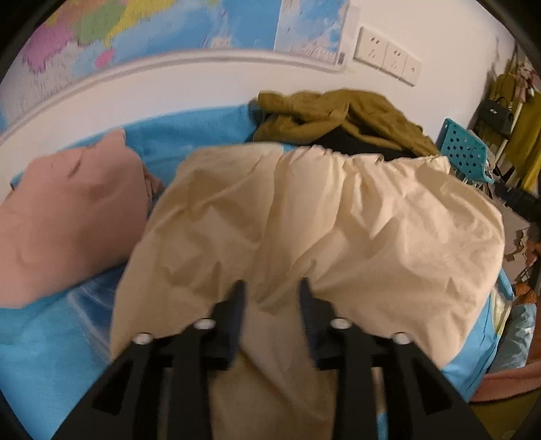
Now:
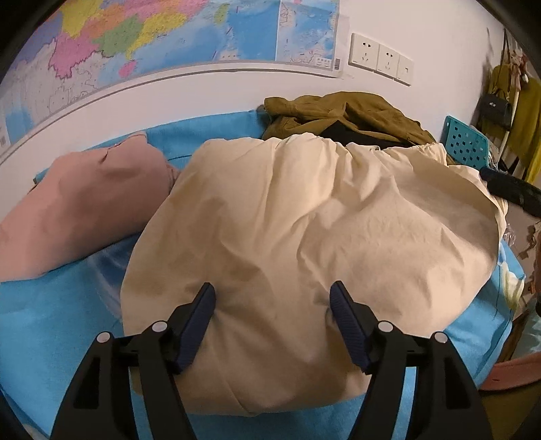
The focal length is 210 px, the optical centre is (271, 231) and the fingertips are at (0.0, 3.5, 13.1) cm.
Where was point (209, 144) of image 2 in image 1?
[203, 153]
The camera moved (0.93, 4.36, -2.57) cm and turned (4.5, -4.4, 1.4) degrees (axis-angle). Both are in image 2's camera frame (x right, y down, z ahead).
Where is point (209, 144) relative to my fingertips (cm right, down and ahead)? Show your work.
Same point in image 1: (203, 153)
Lens distortion: too large to triangulate
Depth ≈ 19.3 cm
Right of the camera ≈ -6.2 cm
Down from the camera ≈ -8.8 cm
From the fingertips = (right, down, depth) − fingertips = (-6.2, -8.8, 19.3) − (0.0, 3.5, 13.1) = (-6.2, -12.3, 6.2) cm
If I closed now, would that point be between the fingertips? no
